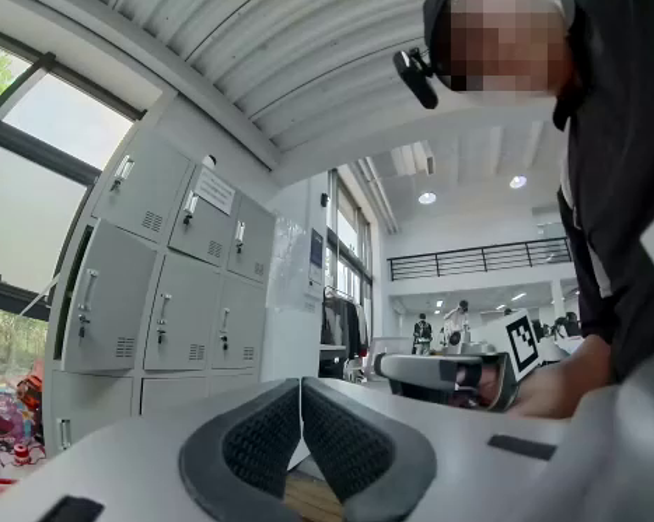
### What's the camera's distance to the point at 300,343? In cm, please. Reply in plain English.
The point at 300,343 lies at roughly 131 centimeters from the camera.

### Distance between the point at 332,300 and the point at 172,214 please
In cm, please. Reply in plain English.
As the crow flies, the point at 332,300 to the point at 172,214 is 229 centimeters.

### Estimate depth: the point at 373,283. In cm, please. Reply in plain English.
The image puts the point at 373,283 at a depth of 604 centimeters.

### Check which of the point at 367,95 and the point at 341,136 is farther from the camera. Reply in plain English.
Between the point at 367,95 and the point at 341,136, the object deeper in the scene is the point at 341,136.

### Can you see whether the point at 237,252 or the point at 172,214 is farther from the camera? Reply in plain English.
Out of the point at 237,252 and the point at 172,214, the one further from the camera is the point at 237,252.

